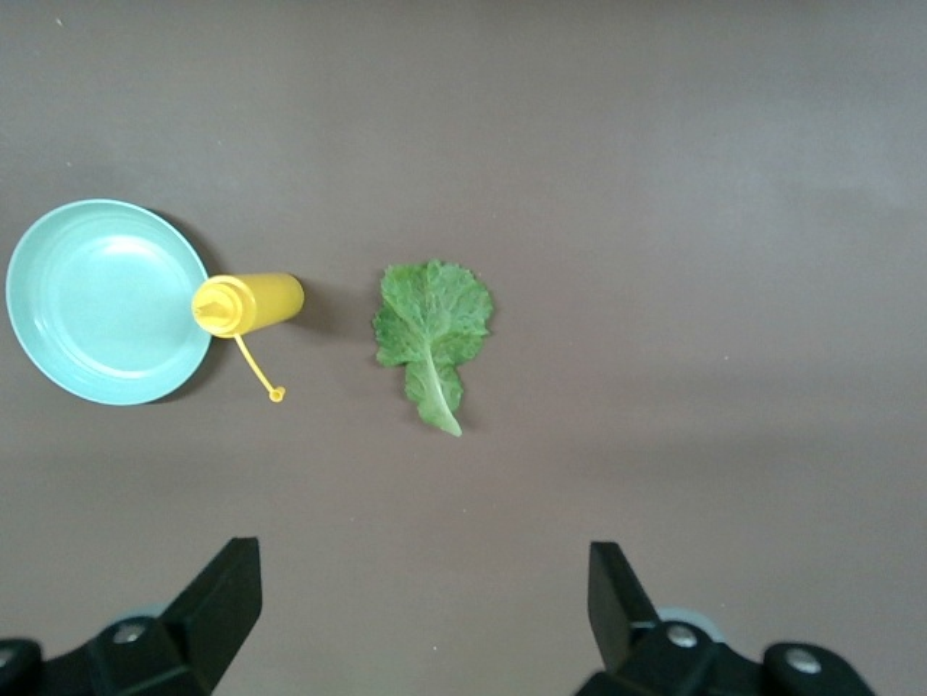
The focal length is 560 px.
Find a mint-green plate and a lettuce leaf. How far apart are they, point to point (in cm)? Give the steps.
Mint-green plate: at (105, 279), depth ≈ 55.3 cm
Lettuce leaf: at (429, 322), depth ≈ 54.5 cm
Difference across the image ≈ 32.7 cm
Depth difference = 55.3 − 54.5 = 0.8 cm
Total distance = √(difference across the image² + depth difference²) = √(32.7² + 0.8²) = 32.7 cm
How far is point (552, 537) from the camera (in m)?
0.605
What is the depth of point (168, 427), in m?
0.584
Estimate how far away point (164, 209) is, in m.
0.546
